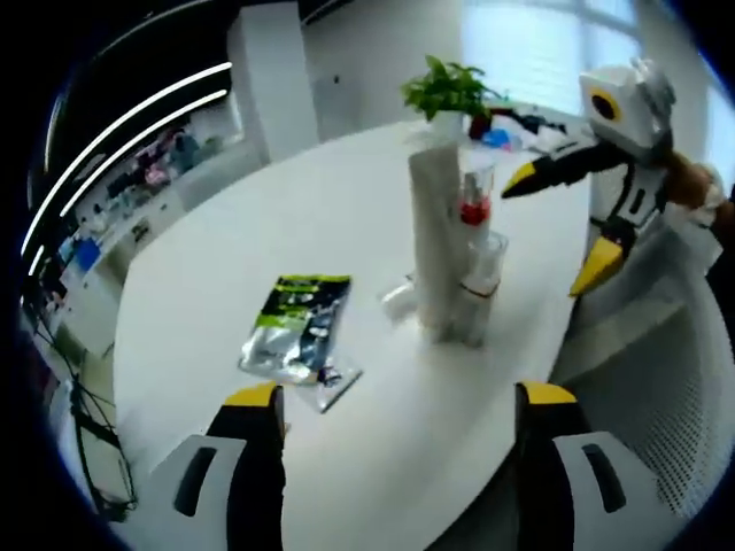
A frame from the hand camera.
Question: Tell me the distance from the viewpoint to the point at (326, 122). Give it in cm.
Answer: 275

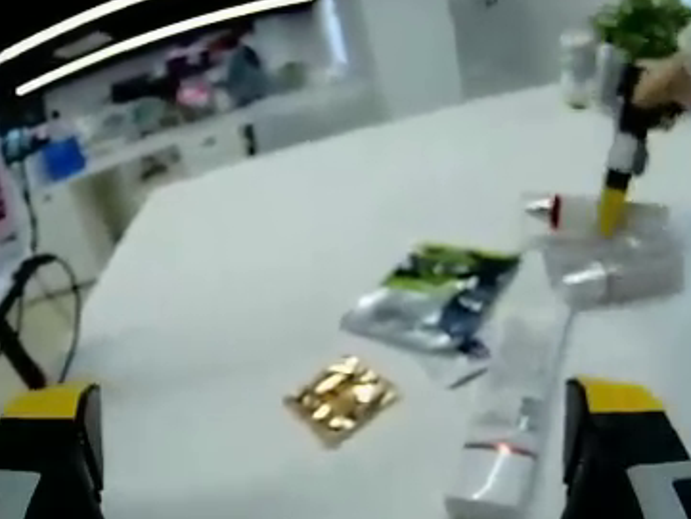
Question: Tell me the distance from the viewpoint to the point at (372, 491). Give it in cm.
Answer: 21

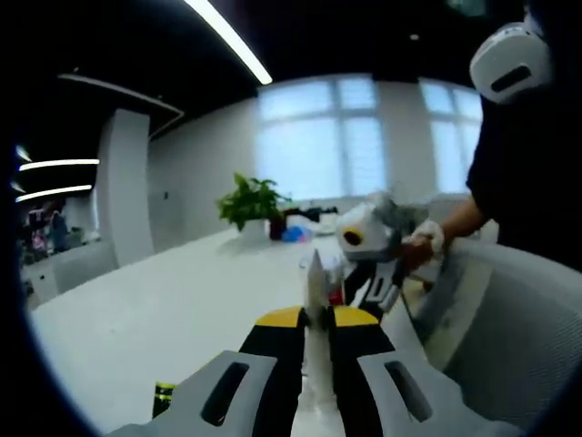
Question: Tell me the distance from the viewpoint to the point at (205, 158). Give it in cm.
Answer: 230

